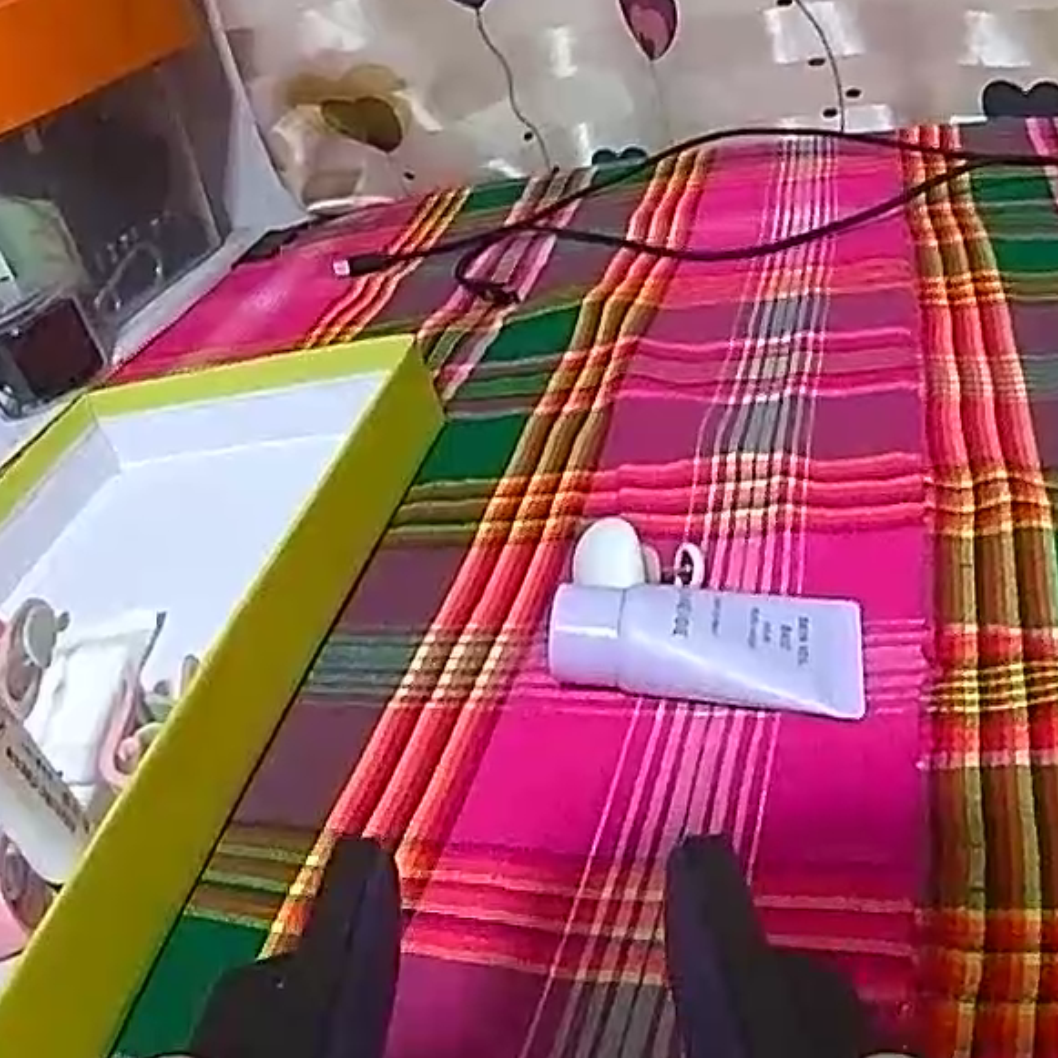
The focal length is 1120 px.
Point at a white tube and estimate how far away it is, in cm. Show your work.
Position in the image: (641, 641)
Edge pixels: (551, 632), (863, 661)
Size in pixels = √((863 − 551)² + (661 − 632)²) = 313 px
Physical size ≈ 7.0 cm
Depth = focal length × physical size ÷ size in pixels = 1120 × 7.0 ÷ 313 = 25.0 cm
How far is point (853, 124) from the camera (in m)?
0.55
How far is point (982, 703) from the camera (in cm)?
22.0
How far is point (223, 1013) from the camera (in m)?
0.09
